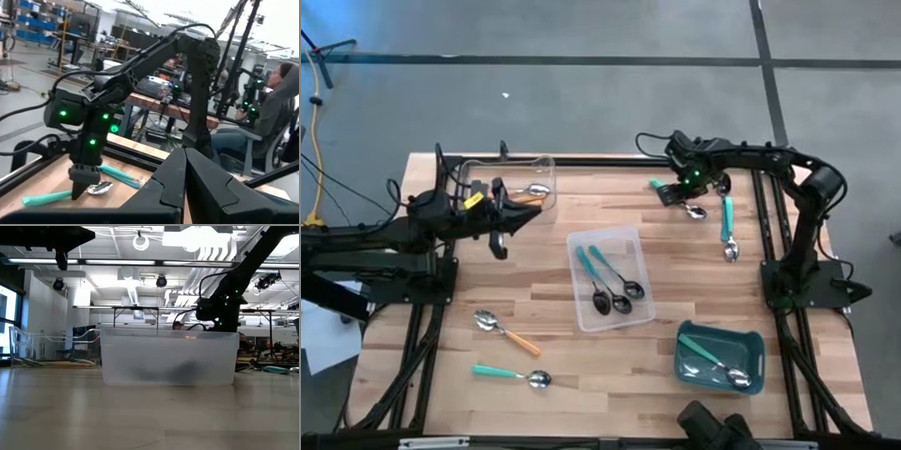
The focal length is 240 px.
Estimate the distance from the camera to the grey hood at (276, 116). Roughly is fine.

About 1.6 meters

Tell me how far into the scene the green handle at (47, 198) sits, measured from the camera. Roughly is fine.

About 0.5 meters

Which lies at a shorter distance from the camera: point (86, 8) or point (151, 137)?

Point (151, 137)

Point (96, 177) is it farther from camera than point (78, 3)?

No

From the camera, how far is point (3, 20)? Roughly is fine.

About 3.8 meters

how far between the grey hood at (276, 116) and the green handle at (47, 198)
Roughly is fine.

About 1.5 meters

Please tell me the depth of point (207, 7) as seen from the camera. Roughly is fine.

About 4.8 meters

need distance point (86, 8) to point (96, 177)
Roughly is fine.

About 5.5 meters

